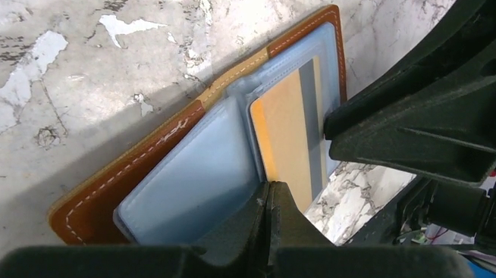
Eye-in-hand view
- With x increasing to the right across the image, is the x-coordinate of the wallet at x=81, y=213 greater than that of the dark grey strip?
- No
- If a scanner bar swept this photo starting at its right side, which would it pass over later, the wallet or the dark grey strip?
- The wallet
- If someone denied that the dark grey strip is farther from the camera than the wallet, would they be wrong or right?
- Wrong
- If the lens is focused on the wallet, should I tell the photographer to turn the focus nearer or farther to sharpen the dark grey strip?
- Farther
